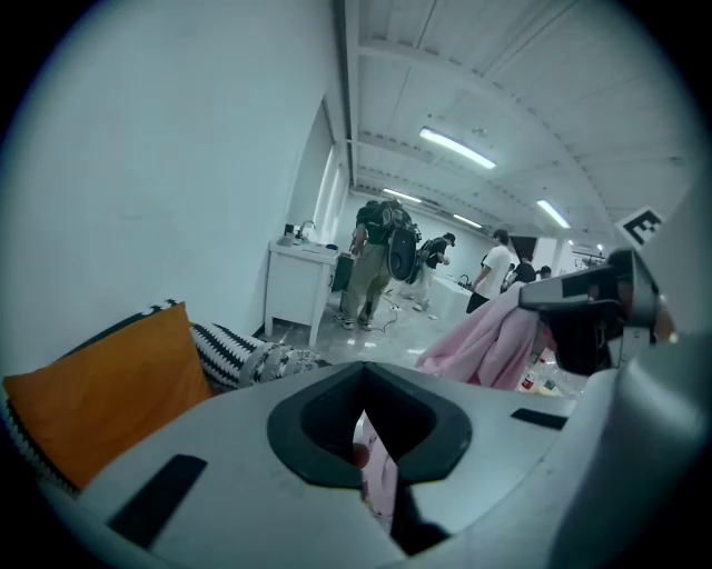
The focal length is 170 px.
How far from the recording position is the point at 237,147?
20.27 inches

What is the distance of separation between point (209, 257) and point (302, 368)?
0.62m

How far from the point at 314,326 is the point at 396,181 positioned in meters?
4.39

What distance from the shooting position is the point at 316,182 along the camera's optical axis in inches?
91.29

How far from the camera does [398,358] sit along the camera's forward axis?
149.5 cm

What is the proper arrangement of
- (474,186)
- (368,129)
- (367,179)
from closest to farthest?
(368,129) → (474,186) → (367,179)

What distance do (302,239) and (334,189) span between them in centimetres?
231.5

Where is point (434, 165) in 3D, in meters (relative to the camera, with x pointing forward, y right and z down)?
(2.626, 1.410, -2.249)

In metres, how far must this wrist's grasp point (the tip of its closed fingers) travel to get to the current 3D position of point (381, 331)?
1.88

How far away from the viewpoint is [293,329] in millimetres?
1511

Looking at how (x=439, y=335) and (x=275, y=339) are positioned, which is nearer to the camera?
(x=275, y=339)

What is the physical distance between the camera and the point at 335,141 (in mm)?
2389

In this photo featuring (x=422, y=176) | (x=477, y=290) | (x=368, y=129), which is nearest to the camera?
(x=477, y=290)

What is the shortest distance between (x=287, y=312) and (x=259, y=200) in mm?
861

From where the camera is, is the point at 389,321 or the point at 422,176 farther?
the point at 422,176

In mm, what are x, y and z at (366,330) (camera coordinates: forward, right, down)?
(1849, 78, 530)

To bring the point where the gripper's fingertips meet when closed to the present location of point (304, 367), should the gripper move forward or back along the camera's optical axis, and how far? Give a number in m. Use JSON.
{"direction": "forward", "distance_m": 0.361}

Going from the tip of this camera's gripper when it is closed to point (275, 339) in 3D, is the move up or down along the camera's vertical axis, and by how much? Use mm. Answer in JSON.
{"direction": "down", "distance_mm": 425}

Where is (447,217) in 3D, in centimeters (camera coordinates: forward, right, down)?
(442.2, 259.1, -196.5)

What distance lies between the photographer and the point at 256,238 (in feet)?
3.07

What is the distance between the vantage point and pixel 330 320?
1.87 m

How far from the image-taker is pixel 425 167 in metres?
3.08

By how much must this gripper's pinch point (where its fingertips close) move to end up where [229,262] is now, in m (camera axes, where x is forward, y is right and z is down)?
(0.628, -0.679, -0.162)

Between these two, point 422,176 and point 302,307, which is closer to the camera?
point 302,307

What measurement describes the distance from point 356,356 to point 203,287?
121.9cm

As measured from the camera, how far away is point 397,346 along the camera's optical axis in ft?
5.52

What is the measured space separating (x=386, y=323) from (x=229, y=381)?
189.3 centimetres
